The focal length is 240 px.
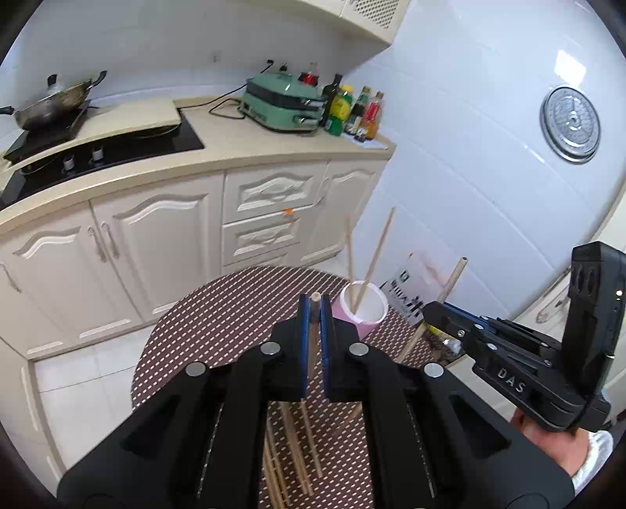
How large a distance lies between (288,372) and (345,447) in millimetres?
338

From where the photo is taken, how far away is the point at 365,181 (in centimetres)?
111.8

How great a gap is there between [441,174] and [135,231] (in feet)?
3.79

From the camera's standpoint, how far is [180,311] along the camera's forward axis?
0.36 metres

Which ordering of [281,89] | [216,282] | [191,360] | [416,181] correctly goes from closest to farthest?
[191,360] → [216,282] → [281,89] → [416,181]

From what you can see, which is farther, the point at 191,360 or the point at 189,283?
the point at 189,283

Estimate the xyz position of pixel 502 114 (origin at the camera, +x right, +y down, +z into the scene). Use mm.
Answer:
(729, -493, 622)

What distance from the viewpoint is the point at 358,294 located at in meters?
0.39

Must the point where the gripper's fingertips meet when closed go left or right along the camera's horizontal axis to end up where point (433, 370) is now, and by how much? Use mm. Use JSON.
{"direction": "right", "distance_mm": 37}

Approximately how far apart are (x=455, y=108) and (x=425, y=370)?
3.531 feet

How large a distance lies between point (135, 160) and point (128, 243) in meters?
0.24

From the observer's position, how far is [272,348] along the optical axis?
75 mm

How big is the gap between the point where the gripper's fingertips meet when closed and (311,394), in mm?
280

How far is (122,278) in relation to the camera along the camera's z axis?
60.3 centimetres

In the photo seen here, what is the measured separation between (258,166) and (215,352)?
1.772 feet

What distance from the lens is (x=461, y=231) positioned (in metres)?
0.91

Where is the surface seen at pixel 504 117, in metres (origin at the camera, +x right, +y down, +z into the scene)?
(0.733, -0.482, 0.620)

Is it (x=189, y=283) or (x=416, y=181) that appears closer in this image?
(x=189, y=283)

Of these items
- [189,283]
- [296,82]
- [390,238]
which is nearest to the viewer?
[296,82]

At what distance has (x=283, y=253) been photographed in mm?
1138

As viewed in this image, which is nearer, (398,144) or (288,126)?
(288,126)

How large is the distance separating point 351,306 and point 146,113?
780mm

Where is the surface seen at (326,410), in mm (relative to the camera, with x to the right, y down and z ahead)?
(19, 261, 309)

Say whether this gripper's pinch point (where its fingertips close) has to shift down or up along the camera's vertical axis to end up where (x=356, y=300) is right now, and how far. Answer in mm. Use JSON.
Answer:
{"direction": "down", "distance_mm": 61}

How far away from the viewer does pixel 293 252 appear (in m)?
1.19

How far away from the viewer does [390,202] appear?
116.6 centimetres

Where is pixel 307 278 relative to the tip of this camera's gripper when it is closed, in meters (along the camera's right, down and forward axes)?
(-0.014, 0.041, 0.365)
